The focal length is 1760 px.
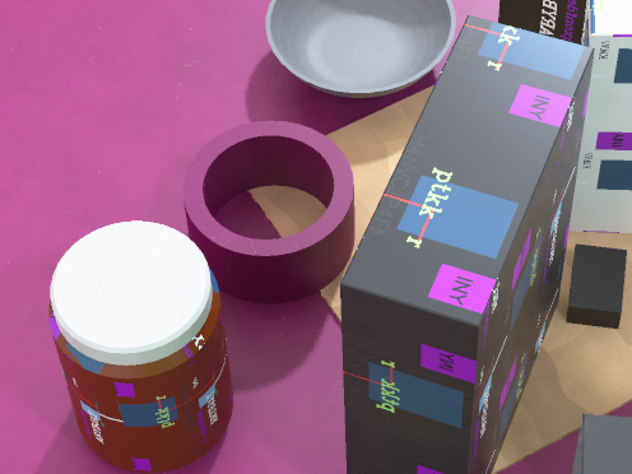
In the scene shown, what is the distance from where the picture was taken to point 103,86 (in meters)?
1.13

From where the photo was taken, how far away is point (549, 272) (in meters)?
0.94

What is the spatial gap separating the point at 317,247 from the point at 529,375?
13.9 cm

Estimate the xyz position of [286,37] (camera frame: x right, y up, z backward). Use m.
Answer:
(-0.019, 0.127, -1.127)

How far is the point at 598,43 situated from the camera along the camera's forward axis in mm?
916

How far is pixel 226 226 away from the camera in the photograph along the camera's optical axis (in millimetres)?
1063

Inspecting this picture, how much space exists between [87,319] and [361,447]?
0.15 metres

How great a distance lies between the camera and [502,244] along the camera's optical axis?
2.554 feet

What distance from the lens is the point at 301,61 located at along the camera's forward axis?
1.12 meters

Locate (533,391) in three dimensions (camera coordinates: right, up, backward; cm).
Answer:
(12.1, -8.6, -98.5)

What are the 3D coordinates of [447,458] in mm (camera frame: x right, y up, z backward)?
(64, -107, -854)

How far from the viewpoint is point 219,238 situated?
995 millimetres

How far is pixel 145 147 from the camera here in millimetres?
1102

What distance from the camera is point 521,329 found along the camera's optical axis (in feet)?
2.94

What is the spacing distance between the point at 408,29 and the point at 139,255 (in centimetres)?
31.9
